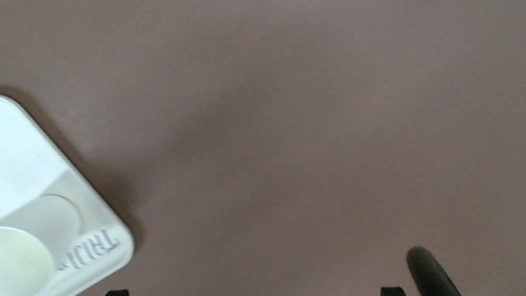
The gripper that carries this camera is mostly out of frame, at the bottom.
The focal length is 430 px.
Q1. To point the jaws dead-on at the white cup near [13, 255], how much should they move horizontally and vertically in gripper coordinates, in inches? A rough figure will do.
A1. left by 9 and down by 3

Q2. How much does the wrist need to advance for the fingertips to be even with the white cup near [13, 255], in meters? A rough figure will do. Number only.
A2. 0.21

